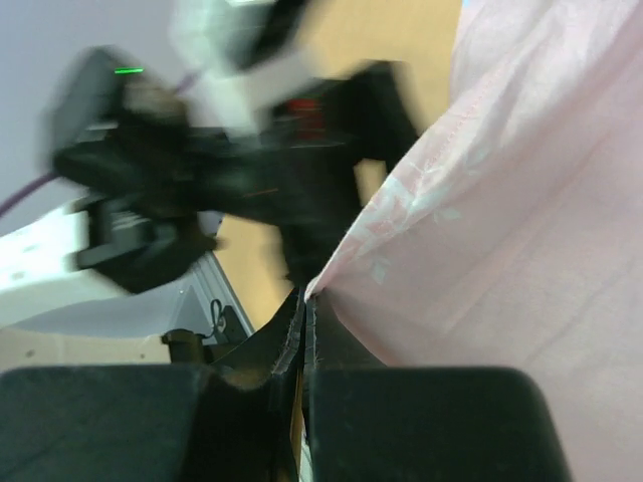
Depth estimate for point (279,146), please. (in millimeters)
150 millimeters

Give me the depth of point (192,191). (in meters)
0.225 meters

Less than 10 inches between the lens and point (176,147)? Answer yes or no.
yes

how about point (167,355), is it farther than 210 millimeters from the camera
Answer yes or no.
yes

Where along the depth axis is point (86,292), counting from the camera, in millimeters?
272 millimeters

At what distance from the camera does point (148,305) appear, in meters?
0.844 meters

